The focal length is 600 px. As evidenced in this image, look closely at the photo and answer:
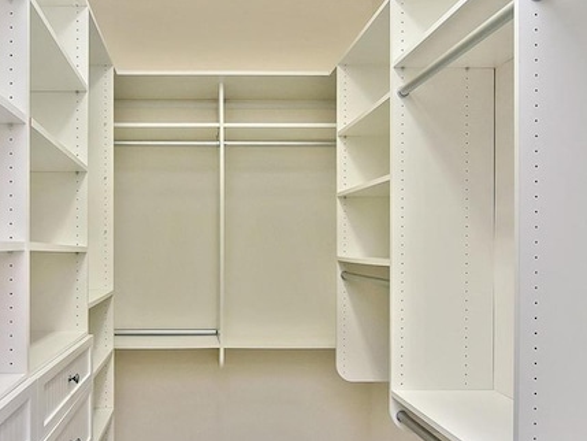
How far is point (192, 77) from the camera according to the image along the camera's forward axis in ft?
9.33

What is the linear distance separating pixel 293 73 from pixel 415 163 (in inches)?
44.7

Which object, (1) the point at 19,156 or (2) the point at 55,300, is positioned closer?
(1) the point at 19,156

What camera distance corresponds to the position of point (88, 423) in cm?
204

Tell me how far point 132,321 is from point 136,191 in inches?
27.2

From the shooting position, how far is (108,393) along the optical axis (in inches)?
105

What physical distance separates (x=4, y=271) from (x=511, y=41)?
151 centimetres

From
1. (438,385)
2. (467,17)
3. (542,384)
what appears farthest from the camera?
(438,385)

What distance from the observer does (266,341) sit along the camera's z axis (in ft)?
9.81

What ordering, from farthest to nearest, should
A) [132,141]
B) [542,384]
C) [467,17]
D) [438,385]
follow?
[132,141], [438,385], [467,17], [542,384]

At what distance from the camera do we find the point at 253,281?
10.4 ft

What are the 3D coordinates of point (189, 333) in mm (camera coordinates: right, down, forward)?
(-553, 599, 3113)

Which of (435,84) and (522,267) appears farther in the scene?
(435,84)

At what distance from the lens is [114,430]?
9.74ft

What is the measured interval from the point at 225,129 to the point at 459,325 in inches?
64.7

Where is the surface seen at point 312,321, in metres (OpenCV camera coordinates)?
(0.10, 0.54, 3.19)

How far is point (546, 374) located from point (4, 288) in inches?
47.2

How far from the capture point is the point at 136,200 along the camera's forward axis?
3.13 meters

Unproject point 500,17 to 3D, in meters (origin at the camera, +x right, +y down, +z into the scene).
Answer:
(0.45, -0.44, 1.33)

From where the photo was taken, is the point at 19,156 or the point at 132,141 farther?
the point at 132,141

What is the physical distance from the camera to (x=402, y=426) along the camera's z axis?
1903 mm

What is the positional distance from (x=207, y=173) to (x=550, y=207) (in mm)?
2202

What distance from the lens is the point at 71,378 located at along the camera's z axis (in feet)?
5.85
